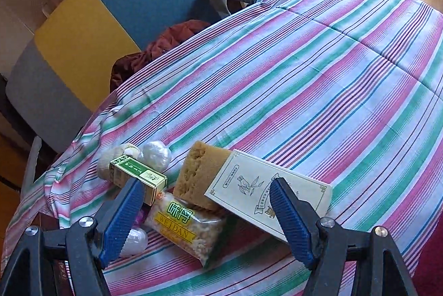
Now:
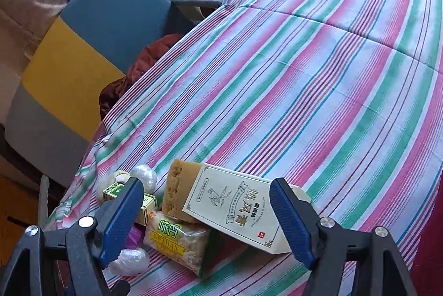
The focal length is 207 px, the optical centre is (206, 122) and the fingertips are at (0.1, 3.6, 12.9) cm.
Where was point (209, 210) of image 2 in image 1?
[236, 198]
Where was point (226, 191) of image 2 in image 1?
[258, 181]
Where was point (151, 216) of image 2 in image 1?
[159, 197]
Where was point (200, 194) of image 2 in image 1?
[228, 180]
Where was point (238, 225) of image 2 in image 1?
[268, 217]
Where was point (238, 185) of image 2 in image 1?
[272, 176]
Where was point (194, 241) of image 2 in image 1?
[206, 229]
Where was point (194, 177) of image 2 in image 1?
[222, 162]
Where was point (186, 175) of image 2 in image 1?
[210, 159]
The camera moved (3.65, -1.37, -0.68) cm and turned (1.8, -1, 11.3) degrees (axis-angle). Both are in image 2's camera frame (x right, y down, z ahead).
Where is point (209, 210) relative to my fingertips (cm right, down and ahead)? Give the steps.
Match in image 1: (236, 198)
Lens distortion: small
Without the rotation = (236, 198) rotated by (-1.8, 1, -11.3) degrees = (255, 198)
Disparity in x = 255 - 209 = 46 px
Pixels from centre = 255 - 206 = 49 px
Depth = (focal length * move right - pixels from centre * move ahead) / disparity = (207 * 3.65 - 49 * (-0.68)) / 46 = (755.55 - (-33.32)) / 46 = 788.87 / 46 = 17.1 cm
Right of the camera ~ 0.3 cm
Down from the camera ~ 7.8 cm
Offset = (right, down, depth) - fingertips = (0.3, 7.8, 17.1) - (0.1, 3.6, 12.9) = (0.2, 4.2, 4.2) cm
Is that point where the fingertips would close? no
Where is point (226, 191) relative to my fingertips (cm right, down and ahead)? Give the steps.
Match in image 1: (258, 181)
Lens distortion: small
Without the rotation = (258, 181) rotated by (-1.8, 1, -11.3) degrees = (274, 176)
Disparity in x = 274 - 226 = 48 px
Pixels from centre = 274 - 206 = 68 px
Depth = (focal length * move right - pixels from centre * move ahead) / disparity = (207 * 3.65 - 68 * (-0.68)) / 48 = (755.55 - (-46.24)) / 48 = 801.79 / 48 = 16.7 cm
Right of the camera ~ 1.7 cm
Down from the camera ~ 5.8 cm
Offset = (right, down, depth) - fingertips = (1.7, 5.8, 16.7) - (0.1, 3.6, 12.9) = (1.6, 2.2, 3.8) cm
Is that point where the fingertips would close? no
